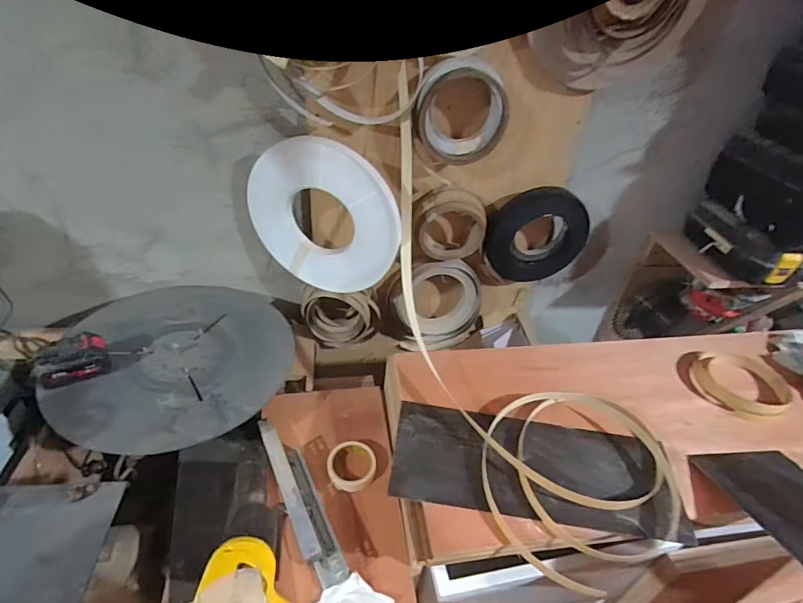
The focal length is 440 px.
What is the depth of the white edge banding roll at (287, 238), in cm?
96.2
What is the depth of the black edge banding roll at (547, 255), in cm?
114.8
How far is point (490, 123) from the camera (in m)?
0.873
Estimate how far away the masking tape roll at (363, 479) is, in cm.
88.6
